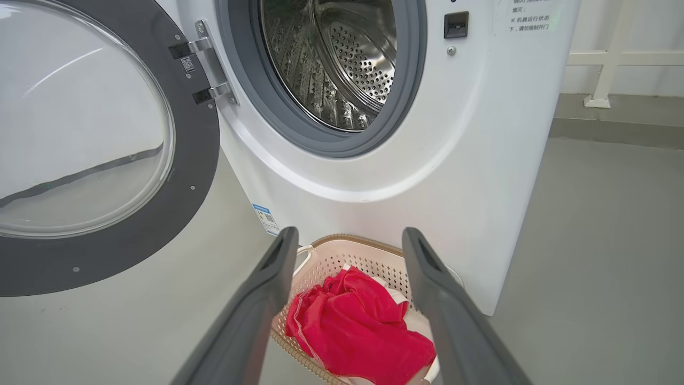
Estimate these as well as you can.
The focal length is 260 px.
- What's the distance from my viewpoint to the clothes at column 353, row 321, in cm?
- 43.0 centimetres.
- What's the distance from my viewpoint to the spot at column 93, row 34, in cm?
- 35.5 centimetres.
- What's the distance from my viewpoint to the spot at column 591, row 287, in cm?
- 50.9 centimetres.
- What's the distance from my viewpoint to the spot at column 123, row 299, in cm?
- 73.9 centimetres.
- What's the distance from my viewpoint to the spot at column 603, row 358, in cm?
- 41.2 centimetres.
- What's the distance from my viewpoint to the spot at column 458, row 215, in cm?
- 37.7 centimetres.
